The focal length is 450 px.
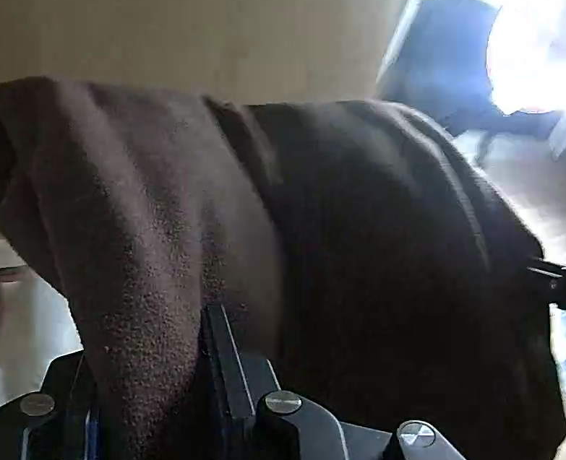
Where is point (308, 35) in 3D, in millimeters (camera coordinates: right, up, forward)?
(35, 204, 444)

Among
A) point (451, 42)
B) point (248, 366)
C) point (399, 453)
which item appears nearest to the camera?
point (399, 453)

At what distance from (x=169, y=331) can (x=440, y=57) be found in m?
0.783

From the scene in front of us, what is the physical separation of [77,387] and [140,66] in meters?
0.369

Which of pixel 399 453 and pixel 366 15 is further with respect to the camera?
pixel 366 15

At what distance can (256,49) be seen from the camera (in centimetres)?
42.8

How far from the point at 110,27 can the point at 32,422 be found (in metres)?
0.373

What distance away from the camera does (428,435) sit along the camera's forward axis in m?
0.074

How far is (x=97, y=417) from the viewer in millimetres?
77

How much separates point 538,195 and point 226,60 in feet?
2.632

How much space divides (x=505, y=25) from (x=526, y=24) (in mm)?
40

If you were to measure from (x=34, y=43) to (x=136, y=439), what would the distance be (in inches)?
14.56

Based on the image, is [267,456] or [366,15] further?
[366,15]

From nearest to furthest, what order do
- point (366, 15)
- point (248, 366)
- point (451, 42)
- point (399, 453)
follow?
point (399, 453)
point (248, 366)
point (366, 15)
point (451, 42)

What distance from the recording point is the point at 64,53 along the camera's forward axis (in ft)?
1.123

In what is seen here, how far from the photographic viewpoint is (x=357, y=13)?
0.453m

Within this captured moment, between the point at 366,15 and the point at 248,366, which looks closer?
the point at 248,366

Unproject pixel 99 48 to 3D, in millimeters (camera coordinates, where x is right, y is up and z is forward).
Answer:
(-161, 166, 356)

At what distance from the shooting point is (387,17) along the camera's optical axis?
47.5 centimetres

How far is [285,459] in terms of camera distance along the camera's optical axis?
0.072 meters

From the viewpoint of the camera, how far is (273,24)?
1.379 feet

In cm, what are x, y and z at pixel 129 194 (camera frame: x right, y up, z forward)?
(-3.6, 0.8, 10.0)

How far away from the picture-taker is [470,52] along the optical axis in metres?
0.711
